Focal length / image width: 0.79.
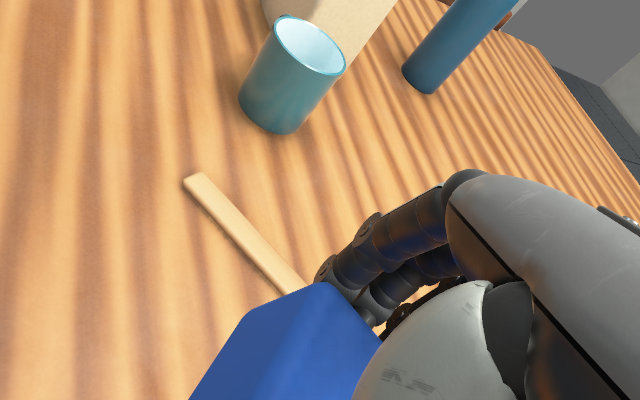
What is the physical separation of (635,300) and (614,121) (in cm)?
568.8

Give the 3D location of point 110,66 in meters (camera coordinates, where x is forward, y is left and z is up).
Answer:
(0.459, 0.188, 0.120)

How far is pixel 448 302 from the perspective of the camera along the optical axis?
0.078 m

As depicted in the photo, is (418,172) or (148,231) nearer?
(148,231)

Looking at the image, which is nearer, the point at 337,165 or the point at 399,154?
the point at 337,165

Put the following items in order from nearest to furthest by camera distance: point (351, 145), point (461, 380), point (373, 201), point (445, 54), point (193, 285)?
1. point (461, 380)
2. point (193, 285)
3. point (373, 201)
4. point (351, 145)
5. point (445, 54)

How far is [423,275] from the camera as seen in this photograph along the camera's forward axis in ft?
0.524

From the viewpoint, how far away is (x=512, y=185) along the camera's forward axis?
0.322 feet

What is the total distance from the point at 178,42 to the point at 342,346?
468 mm

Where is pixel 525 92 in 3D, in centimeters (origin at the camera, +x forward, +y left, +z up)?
(104.8, -42.1, 22.0)

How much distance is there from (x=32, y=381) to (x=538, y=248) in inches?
11.63

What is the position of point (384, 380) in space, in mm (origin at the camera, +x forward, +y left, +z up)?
(80, -10, -28)

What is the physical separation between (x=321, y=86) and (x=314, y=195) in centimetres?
10.5

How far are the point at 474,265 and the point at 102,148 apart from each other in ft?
1.220

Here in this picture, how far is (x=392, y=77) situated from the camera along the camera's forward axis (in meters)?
0.756

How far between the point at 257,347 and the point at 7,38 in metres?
0.402

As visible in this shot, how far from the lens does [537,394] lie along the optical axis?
6.4 cm

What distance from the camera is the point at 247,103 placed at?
0.509 meters

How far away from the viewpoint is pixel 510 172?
77.7 centimetres

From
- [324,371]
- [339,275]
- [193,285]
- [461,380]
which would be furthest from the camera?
[193,285]

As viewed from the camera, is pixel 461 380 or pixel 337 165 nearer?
pixel 461 380

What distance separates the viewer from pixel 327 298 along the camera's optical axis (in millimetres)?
145

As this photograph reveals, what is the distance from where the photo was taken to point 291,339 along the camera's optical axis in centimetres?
13.2
